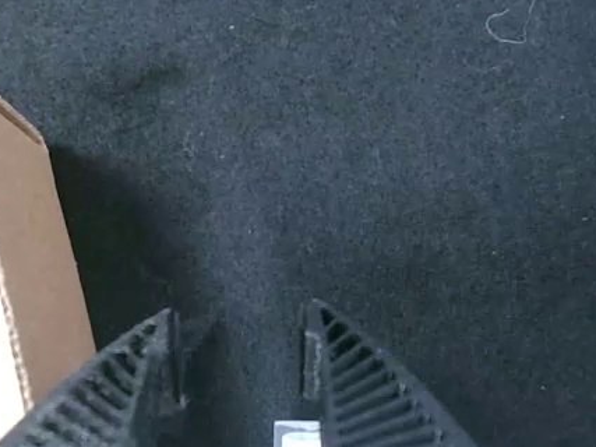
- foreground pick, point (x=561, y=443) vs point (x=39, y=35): point (x=561, y=443)
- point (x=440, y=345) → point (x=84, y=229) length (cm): 9.6
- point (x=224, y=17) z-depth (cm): 17.6
